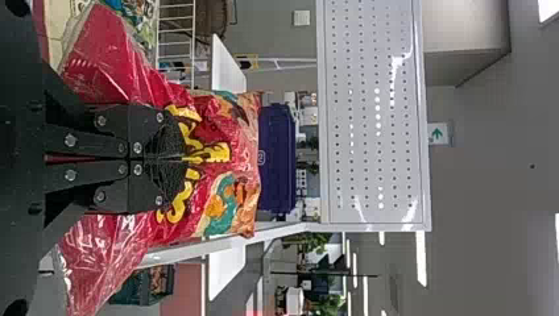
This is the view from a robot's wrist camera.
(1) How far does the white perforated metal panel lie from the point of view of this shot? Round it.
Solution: 51 cm
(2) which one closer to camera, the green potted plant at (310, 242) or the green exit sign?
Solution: The green exit sign
